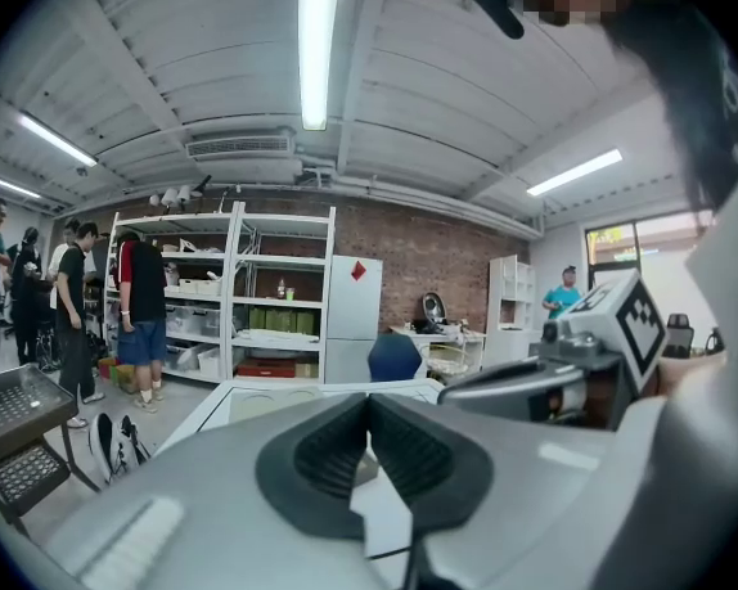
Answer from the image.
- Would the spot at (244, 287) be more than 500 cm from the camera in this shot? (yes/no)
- no
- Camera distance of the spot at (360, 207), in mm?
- That's 2566 mm.
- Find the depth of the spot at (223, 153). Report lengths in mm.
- 1517 mm, roughly.
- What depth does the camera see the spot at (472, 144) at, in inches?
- About 68.1 in from the camera.
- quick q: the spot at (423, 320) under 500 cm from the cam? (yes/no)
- yes
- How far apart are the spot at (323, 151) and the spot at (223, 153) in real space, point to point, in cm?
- I'd say 116.9 cm.
